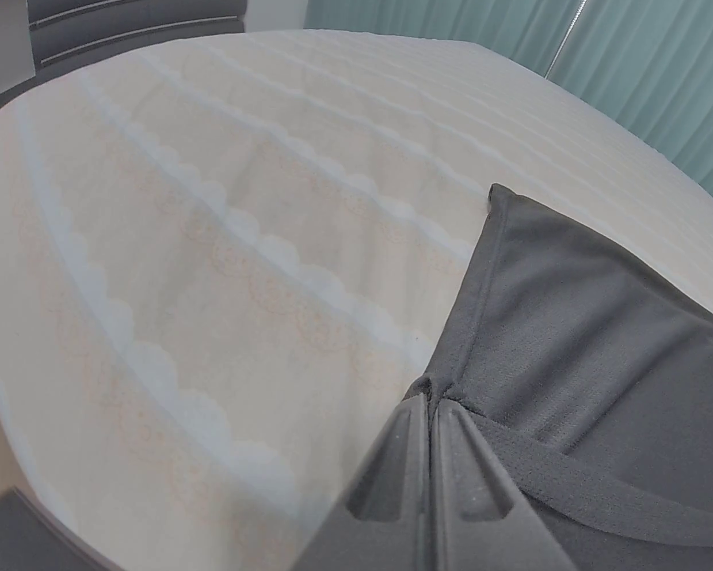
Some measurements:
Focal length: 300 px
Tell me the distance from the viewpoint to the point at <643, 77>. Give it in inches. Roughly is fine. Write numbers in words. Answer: Twenty-nine inches
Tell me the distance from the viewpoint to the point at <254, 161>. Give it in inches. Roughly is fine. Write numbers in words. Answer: Eight inches
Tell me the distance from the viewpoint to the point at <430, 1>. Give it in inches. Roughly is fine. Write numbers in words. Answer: Forty-five inches
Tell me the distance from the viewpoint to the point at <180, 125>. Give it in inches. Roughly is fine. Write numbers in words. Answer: Eight inches
